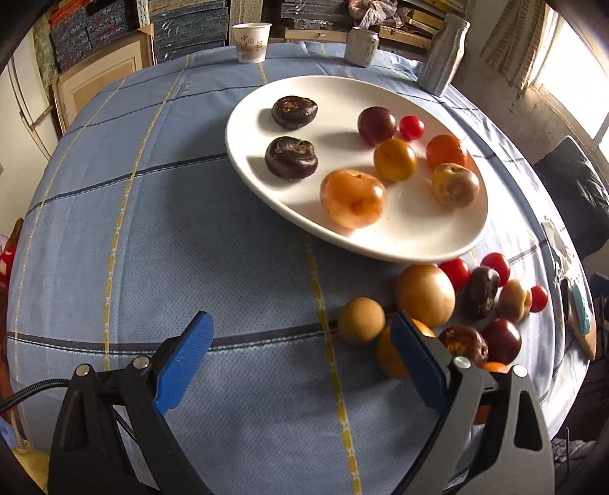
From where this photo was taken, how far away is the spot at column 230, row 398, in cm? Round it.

~11 centimeters

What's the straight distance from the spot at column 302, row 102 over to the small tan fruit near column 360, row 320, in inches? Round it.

~8 inches

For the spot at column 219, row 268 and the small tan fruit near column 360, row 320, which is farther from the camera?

the spot at column 219, row 268

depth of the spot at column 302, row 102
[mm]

~199 millimeters

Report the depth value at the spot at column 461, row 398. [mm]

~48 millimeters

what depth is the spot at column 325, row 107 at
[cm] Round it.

~24 centimeters

